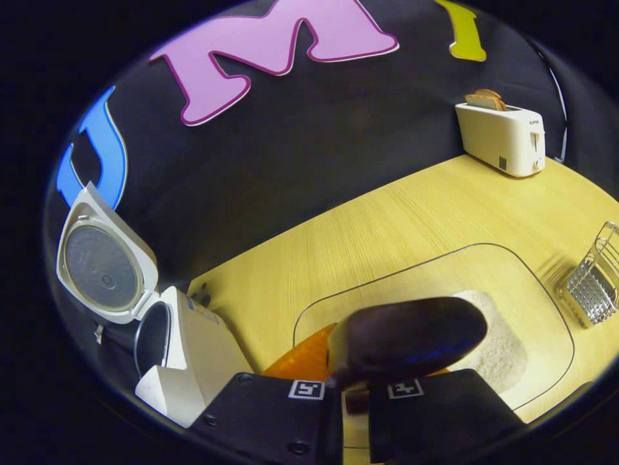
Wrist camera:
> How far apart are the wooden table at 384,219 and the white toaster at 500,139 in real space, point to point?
32.8 cm.
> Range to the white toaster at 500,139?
23.7 cm.
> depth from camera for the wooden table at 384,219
38.4 cm.
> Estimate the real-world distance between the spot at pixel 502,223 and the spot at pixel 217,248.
62.0 cm.
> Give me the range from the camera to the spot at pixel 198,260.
53.6 cm.
